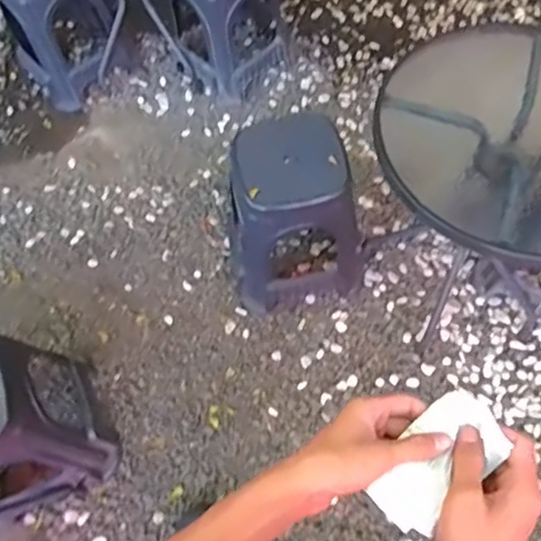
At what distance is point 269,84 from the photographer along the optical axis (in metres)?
2.17

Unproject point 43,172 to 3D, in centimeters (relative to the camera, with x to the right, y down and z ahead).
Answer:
(-84.1, -36.2, 210.2)

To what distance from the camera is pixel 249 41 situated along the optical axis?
2325mm

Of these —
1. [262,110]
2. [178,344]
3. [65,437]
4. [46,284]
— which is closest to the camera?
[65,437]

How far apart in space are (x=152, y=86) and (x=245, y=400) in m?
1.32

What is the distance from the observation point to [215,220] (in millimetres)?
1906

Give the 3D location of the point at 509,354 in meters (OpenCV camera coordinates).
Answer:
(0.683, 0.239, 1.618)

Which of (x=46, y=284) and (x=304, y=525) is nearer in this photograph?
(x=304, y=525)

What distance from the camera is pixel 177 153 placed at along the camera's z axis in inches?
82.21

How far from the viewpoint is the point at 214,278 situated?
1.81 meters

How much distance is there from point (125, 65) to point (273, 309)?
1.27 metres

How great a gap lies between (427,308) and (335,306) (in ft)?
0.89

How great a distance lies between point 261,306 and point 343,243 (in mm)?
328

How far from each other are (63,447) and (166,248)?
74.2cm

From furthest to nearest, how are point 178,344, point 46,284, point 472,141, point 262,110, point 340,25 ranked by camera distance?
1. point 340,25
2. point 262,110
3. point 46,284
4. point 178,344
5. point 472,141

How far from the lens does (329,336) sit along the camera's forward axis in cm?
167.1

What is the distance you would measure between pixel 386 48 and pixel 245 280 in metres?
1.23

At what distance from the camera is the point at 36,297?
6.094 ft

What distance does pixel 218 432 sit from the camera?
1586 mm

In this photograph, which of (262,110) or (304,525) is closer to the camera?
(304,525)

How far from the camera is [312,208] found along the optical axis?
136.9cm

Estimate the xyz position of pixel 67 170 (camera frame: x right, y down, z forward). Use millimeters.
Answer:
(-760, -374, 2119)
